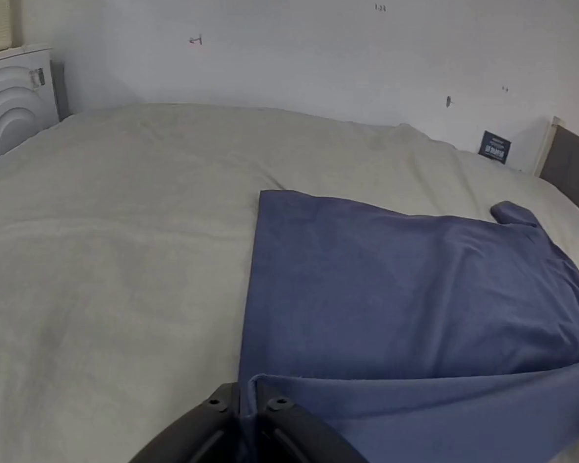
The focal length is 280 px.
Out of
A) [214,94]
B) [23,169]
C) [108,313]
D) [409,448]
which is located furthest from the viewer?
[214,94]

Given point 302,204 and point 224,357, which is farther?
point 302,204

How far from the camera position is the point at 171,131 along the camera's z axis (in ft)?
1.913

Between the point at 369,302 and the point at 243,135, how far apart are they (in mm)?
482

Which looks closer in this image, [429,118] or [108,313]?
[108,313]

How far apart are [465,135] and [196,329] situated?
1.269 m

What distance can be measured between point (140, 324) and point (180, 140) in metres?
0.443

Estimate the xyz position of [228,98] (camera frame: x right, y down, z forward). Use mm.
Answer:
(-216, -515, 982)

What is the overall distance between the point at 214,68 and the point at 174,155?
25.86 inches

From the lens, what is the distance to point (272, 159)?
0.500m

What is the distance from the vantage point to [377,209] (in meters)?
0.402

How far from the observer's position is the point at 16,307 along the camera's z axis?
0.174 meters

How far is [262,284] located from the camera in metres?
0.255

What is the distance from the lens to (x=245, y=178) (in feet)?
1.379

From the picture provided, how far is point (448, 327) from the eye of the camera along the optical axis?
24.7 cm

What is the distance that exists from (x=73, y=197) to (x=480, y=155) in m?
1.415

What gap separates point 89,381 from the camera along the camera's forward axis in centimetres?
14.9

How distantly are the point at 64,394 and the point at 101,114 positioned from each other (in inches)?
36.86

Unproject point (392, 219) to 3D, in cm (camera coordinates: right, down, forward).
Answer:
(14.5, -1.8, 37.9)

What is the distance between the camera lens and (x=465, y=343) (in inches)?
9.20

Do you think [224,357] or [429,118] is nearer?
[224,357]

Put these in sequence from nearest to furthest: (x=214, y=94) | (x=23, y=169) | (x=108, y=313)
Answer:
(x=108, y=313), (x=23, y=169), (x=214, y=94)

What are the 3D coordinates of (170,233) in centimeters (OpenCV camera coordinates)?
(-13.3, 0.1, 29.5)
